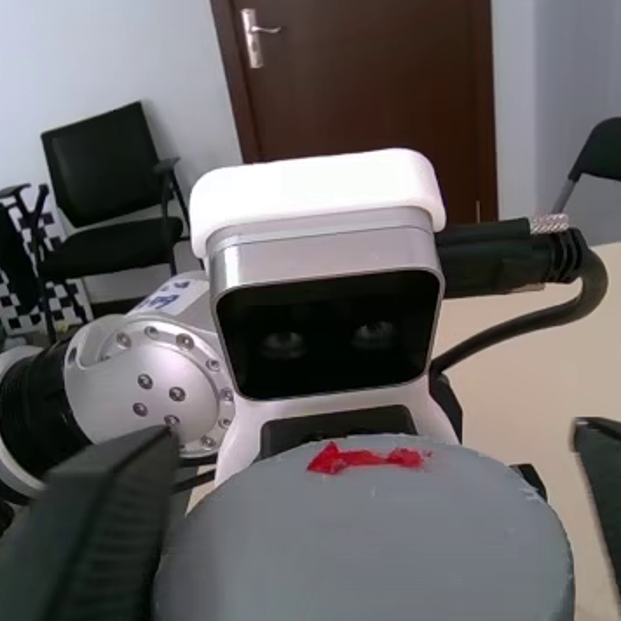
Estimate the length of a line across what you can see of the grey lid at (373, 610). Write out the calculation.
Physical size ≈ 4.6 cm
Edges: (156, 610), (571, 610)
Apparent size = 571 - 156 = 415 px
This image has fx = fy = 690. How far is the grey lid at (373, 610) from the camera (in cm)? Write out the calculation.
Distance = focal length × physical size / apparent size = 690 × 4.6 / 415 = 7.6 cm
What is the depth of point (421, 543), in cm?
8.2
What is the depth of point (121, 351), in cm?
24.5
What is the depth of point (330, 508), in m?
0.09
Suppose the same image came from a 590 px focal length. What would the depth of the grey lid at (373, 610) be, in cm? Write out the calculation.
Distance = focal length × physical size / apparent size = 590 × 4.6 / 415 = 6.5 cm
